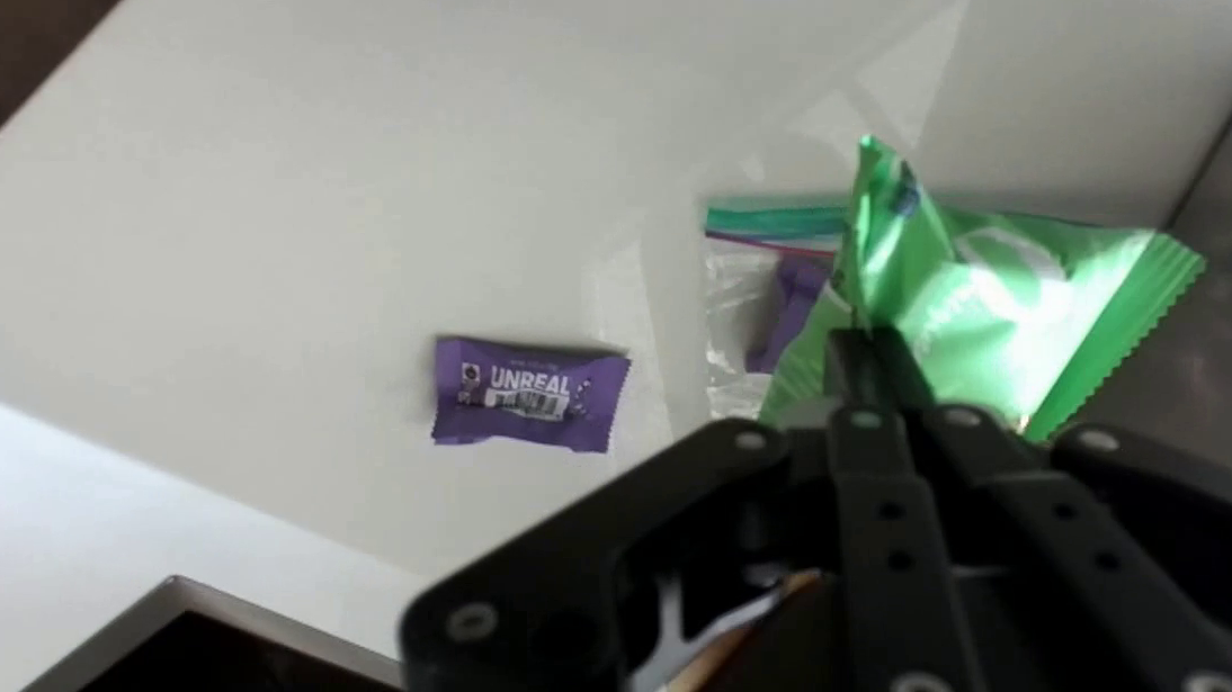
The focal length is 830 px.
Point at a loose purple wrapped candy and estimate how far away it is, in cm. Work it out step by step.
Pixel: (528, 394)
Edges: (433, 389), (619, 400)
Span in pixels = √((619 - 433)² + (400 - 389)²) = 186 px
Physical span ≈ 7.2 cm
Depth = focal length × physical span / span in pixels = 830 × 7.2 / 186 = 32.1 cm
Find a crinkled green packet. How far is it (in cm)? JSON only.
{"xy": [1000, 306], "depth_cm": 16.2}
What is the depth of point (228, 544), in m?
0.360
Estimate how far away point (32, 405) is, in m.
0.300
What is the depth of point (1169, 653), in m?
0.073
